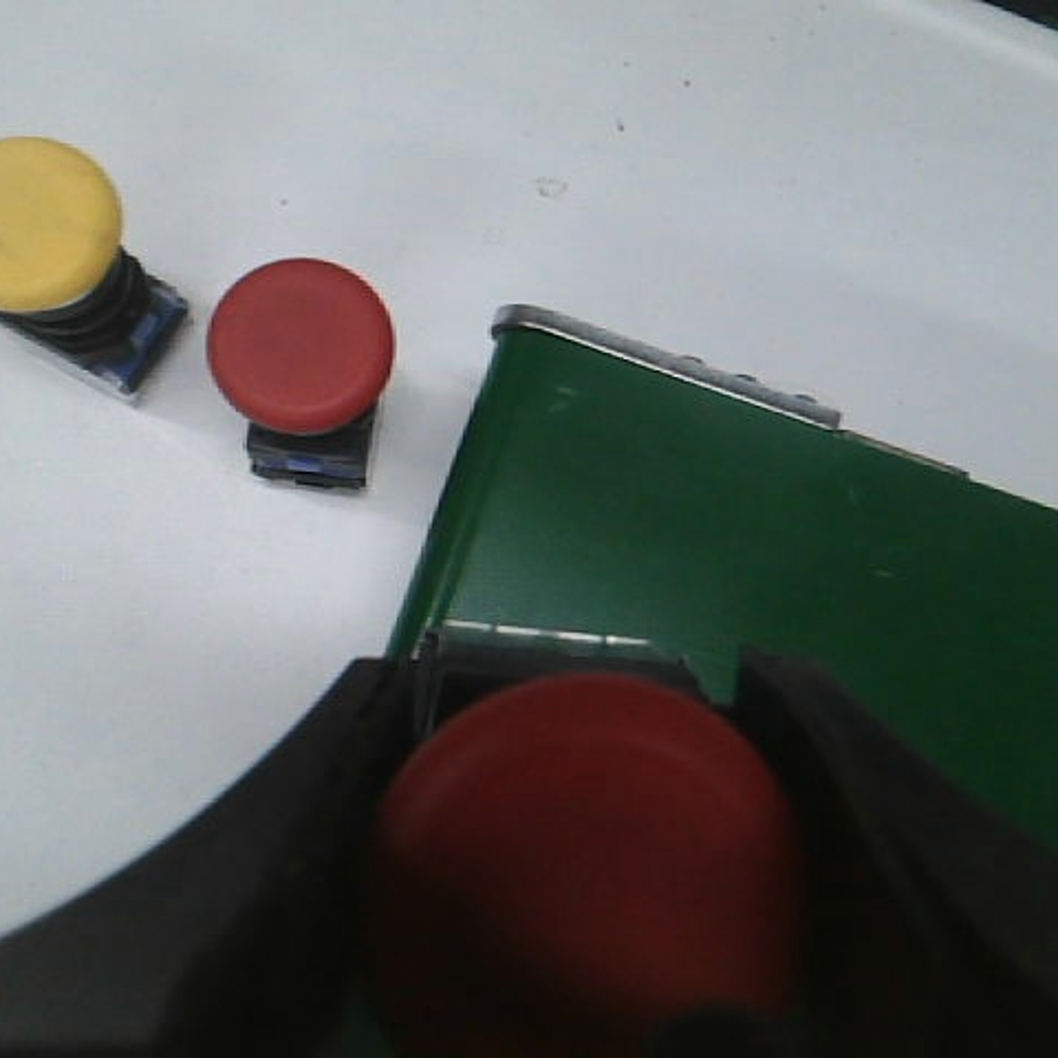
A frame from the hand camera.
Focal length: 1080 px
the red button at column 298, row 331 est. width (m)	0.038
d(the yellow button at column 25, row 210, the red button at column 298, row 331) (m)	0.061
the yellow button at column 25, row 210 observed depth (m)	0.225
